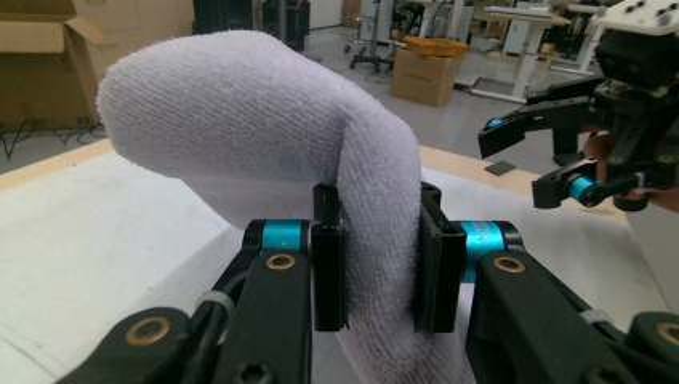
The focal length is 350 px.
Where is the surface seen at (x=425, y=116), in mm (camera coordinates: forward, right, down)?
(2454, 602, -537)

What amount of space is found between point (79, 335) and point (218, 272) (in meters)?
0.080

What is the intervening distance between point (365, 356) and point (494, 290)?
3.5 cm

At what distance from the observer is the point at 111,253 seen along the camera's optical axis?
0.241 meters

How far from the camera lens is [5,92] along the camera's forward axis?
1.657 meters

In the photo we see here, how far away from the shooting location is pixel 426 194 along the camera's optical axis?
9.7cm

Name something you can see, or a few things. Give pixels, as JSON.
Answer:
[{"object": "towel", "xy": [265, 128]}]

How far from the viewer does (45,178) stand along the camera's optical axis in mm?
315

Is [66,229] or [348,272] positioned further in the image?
[66,229]

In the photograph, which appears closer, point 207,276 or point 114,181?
point 207,276

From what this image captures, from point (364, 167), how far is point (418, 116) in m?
2.483

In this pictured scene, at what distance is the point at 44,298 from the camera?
0.206 meters

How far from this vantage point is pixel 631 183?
0.683 ft

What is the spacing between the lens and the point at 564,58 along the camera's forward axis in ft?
14.142

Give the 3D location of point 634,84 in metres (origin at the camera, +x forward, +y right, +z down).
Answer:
(0.210, 0.180, -0.066)

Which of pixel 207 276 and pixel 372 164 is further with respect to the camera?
pixel 207 276

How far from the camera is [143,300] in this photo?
21.1cm

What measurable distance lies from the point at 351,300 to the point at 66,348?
18.6 centimetres
